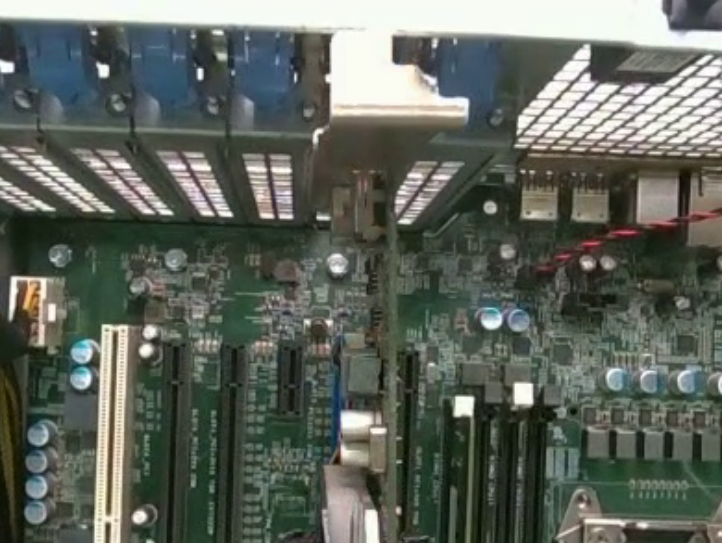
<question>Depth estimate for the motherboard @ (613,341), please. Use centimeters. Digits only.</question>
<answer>27.1</answer>
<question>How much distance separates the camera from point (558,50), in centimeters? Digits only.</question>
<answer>15.9</answer>
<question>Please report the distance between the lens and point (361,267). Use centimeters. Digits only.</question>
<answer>26.8</answer>
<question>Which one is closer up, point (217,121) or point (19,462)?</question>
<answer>point (217,121)</answer>
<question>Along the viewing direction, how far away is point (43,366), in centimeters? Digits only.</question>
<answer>25.3</answer>
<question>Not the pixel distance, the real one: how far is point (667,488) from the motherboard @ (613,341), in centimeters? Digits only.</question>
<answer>5.7</answer>
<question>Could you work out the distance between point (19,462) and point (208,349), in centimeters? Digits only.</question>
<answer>7.7</answer>
